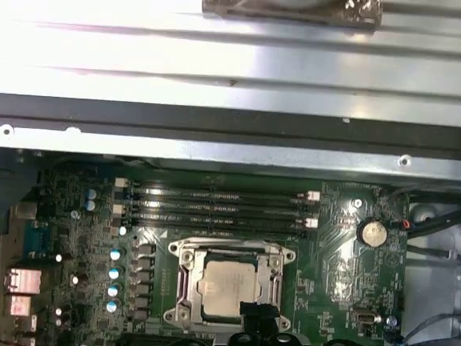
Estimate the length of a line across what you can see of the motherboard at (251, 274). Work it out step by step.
Physical size ~ 30.6 cm
Endpoints: (10, 274), (403, 274)
Size in pixels = 403 - 10 = 393 px
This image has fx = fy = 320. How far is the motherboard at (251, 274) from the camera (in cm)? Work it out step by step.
Distance = focal length * physical size / size in pixels = 320 * 30.6 / 393 = 24.9 cm
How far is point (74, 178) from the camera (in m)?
0.260
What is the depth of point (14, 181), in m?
0.195
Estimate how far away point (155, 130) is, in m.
0.110
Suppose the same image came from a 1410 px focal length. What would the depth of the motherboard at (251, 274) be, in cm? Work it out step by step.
Distance = focal length * physical size / size in pixels = 1410 * 30.6 / 393 = 109.8 cm
